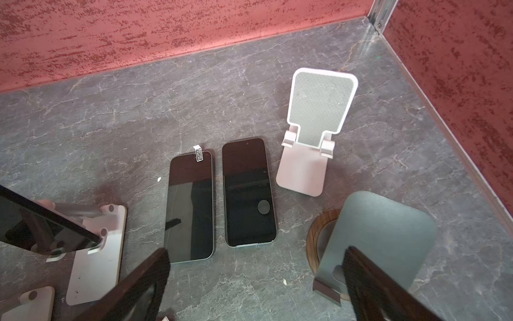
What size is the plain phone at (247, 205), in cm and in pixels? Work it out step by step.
Real size ≈ 14.5 cm
Edges: (237, 141), (253, 244)
Apparent size = √((253 − 237)² + (244 − 141)²) = 104 px
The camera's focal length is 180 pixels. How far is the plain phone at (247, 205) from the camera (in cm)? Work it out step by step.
Depth = focal length × real size ÷ apparent size = 180 × 14.5 ÷ 104 = 25.1 cm
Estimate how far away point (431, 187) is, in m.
0.243
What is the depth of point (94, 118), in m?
0.368
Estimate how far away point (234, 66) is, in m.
0.383
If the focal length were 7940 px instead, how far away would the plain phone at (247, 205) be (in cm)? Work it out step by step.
Depth = focal length × real size ÷ apparent size = 7940 × 14.5 ÷ 104 = 1107.0 cm
